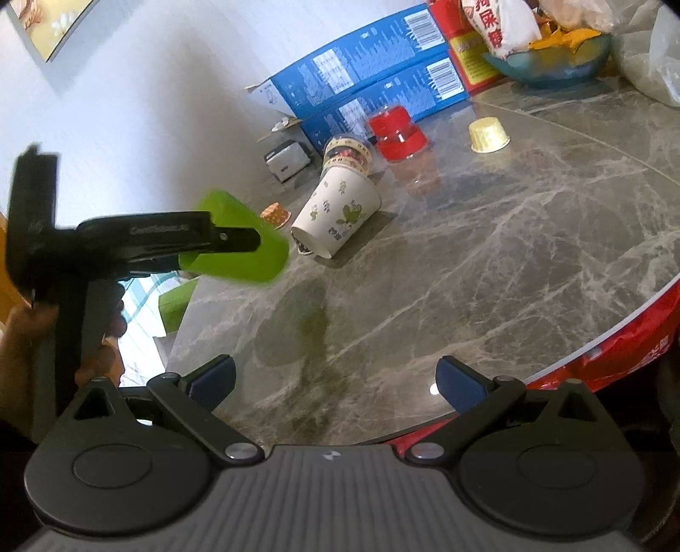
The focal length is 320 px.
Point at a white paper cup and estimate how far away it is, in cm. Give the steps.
Pixel: (345, 198)
Edge pixels: (312, 193), (357, 228)
Span in the image = sqrt((357 - 312)^2 + (228 - 193)^2) = 57 px
True span ≈ 5.9 cm
Depth = focal length * true span / span in the image = 320 * 5.9 / 57 = 33.1 cm
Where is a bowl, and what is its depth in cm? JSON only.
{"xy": [548, 68], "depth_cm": 29.9}
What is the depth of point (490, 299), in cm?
19.1
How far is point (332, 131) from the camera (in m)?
0.54
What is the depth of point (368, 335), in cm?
23.1
